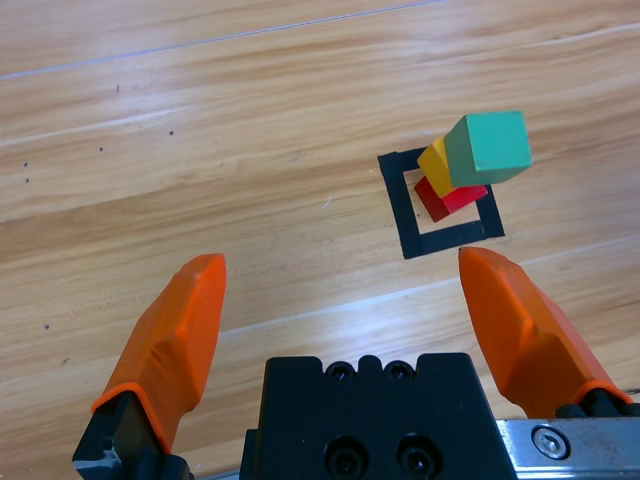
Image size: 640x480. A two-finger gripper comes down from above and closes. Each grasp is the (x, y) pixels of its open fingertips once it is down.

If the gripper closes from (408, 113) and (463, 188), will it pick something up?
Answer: No

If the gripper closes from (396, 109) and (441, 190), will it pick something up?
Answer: No

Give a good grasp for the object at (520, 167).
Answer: [[445, 117], [513, 195]]

